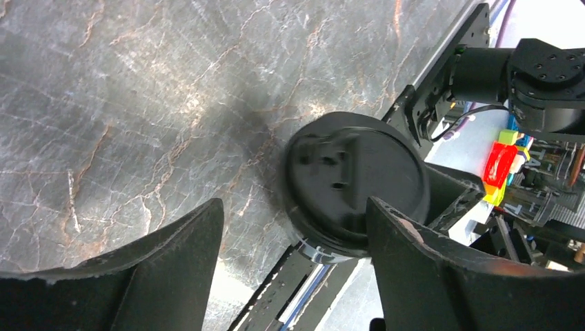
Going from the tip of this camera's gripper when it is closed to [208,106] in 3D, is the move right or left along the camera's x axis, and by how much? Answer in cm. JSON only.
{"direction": "left", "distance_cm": 5.1}

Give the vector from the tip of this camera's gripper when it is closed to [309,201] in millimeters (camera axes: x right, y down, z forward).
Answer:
(8, 0, 8)

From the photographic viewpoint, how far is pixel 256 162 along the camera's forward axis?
21.5 centimetres

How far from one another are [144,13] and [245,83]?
0.066 meters

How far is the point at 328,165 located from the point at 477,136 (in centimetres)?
46.6

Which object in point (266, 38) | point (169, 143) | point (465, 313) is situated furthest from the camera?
point (266, 38)

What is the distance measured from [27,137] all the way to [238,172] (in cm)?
11.1

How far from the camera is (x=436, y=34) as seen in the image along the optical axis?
0.333 metres

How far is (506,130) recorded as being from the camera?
610 millimetres

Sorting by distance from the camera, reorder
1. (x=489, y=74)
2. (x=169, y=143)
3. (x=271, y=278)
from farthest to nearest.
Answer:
(x=489, y=74)
(x=271, y=278)
(x=169, y=143)

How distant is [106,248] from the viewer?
0.163 meters

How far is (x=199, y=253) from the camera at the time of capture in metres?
0.111

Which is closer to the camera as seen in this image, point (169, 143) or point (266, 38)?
point (169, 143)

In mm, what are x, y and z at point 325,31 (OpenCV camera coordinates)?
(22, -102, 223)

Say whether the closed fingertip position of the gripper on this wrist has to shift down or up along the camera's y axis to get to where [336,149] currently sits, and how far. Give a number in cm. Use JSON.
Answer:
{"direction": "up", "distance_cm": 2.8}

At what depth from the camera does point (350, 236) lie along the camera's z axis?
0.518 feet

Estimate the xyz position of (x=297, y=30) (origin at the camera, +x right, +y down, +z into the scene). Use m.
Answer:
(0.000, -0.094, 0.206)

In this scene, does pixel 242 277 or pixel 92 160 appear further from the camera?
pixel 242 277

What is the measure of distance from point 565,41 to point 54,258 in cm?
87.4

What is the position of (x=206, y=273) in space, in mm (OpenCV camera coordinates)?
(-36, 43, 119)

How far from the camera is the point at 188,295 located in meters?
0.100

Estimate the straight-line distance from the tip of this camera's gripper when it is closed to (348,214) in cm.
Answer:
3.3

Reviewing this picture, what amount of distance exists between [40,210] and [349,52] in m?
0.227

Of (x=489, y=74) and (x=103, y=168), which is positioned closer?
(x=103, y=168)

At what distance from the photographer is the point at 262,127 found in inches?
8.25

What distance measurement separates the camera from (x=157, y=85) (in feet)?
0.513

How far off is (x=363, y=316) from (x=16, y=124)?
422 millimetres
